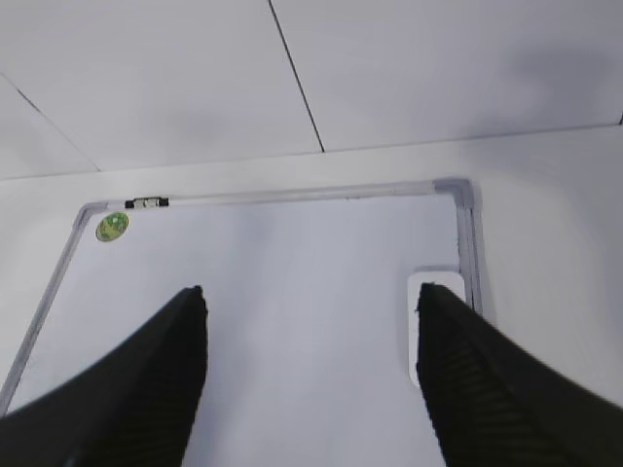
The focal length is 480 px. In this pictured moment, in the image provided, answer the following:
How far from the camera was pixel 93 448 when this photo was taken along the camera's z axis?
0.061 meters

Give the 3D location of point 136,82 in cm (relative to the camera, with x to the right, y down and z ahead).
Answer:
(-24.3, -18.3, 66.0)

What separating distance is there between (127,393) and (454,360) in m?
0.060

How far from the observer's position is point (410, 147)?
0.696 meters

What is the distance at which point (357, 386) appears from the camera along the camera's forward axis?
0.523m

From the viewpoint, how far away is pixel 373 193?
66.5 cm

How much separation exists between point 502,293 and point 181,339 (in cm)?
50.7

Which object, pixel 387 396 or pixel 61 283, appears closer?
pixel 387 396

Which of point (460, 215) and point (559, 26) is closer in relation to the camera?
point (559, 26)

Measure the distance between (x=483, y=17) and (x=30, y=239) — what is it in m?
0.759

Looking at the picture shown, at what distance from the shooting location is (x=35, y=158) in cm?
85.3

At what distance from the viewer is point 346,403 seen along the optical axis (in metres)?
0.517

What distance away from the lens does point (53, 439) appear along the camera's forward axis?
6.2 centimetres

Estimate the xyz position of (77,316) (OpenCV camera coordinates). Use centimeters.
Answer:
(-33.6, 14.4, 68.5)

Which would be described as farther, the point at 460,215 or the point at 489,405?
the point at 460,215

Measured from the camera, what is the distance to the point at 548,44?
0.532 m

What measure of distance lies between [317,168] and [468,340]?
639mm

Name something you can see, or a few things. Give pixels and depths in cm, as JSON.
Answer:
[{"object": "eraser", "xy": [444, 278], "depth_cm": 56.1}, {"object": "board", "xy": [292, 254], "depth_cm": 64.5}]
